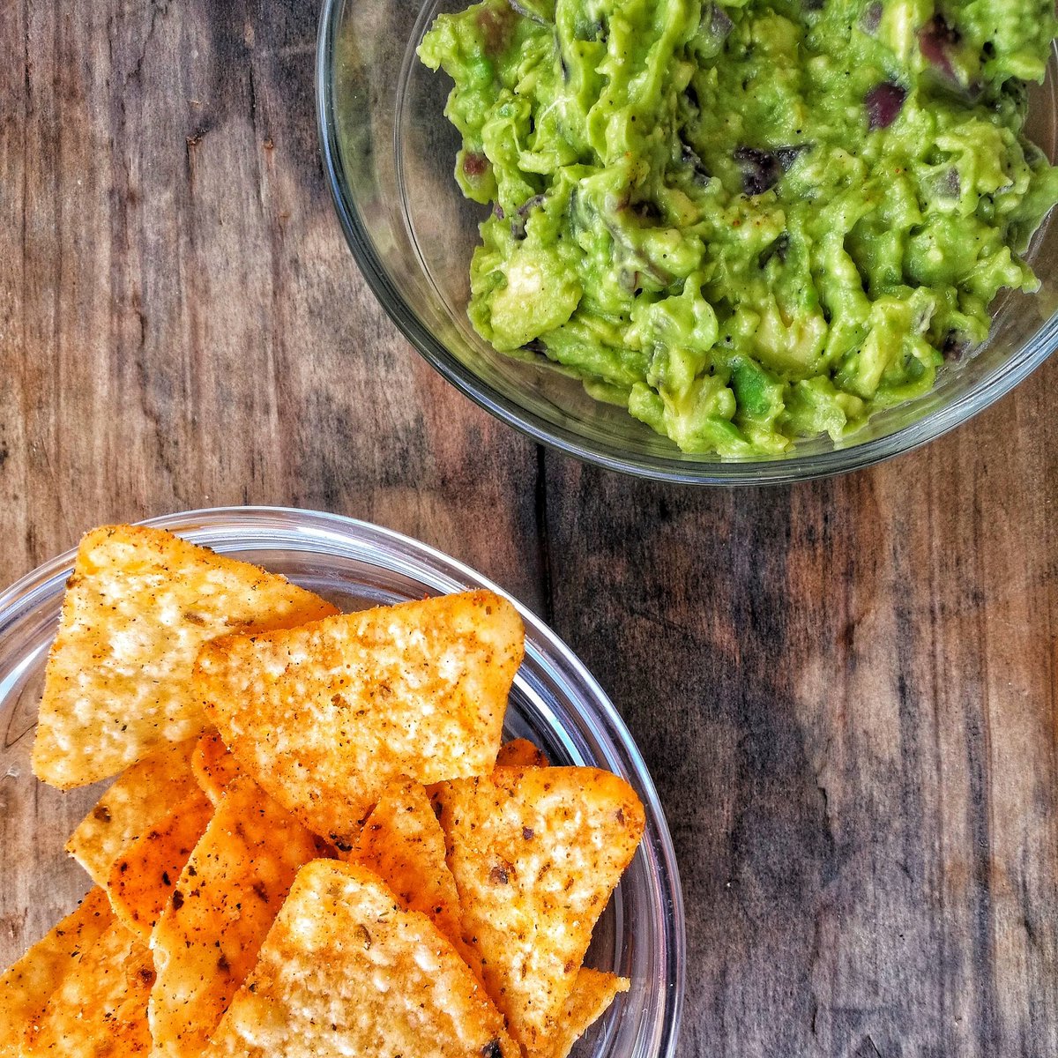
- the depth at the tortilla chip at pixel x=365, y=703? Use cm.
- Estimated at 29.3 centimeters.
